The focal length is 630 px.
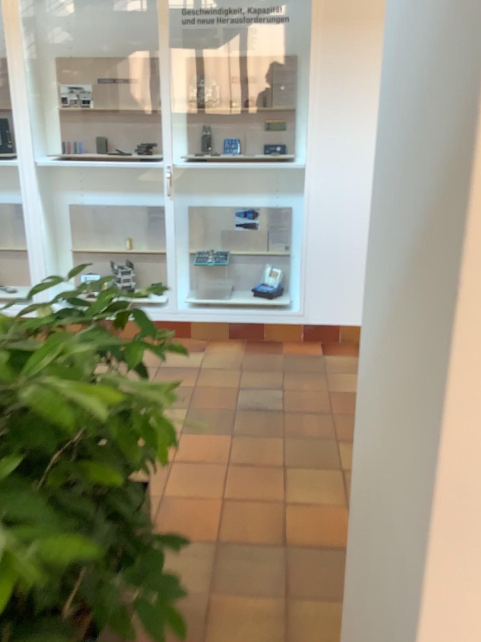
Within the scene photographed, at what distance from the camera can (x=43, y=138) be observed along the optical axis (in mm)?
4181

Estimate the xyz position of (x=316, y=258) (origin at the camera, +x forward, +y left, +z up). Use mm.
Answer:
(3980, -477, 393)

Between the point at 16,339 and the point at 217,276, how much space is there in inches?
129

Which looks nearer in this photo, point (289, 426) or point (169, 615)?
point (169, 615)

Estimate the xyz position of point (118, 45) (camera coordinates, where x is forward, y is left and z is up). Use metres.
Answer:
(3.97, 0.78, 1.76)

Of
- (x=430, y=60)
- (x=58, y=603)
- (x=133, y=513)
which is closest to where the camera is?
(x=430, y=60)

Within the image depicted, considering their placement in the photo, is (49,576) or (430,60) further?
(49,576)

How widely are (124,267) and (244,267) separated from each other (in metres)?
0.86

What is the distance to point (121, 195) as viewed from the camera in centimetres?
431

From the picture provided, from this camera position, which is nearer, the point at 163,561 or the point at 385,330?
the point at 385,330

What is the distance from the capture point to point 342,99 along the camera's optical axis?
3666 millimetres

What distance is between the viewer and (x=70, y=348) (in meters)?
1.06

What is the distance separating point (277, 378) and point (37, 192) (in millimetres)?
2103

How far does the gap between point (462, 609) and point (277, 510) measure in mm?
1859

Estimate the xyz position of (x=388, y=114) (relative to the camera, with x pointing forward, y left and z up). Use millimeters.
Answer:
(942, -221, 309)

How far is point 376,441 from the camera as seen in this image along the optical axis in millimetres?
1016

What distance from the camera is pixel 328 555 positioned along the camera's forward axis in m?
2.26

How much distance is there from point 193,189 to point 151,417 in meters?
3.29

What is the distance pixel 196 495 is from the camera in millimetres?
2592

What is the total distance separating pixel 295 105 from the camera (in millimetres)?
3928

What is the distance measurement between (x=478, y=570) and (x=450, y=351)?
252 mm

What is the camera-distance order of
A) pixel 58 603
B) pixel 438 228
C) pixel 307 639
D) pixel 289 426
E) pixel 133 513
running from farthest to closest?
pixel 289 426
pixel 307 639
pixel 133 513
pixel 58 603
pixel 438 228

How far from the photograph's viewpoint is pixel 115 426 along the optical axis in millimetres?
1073
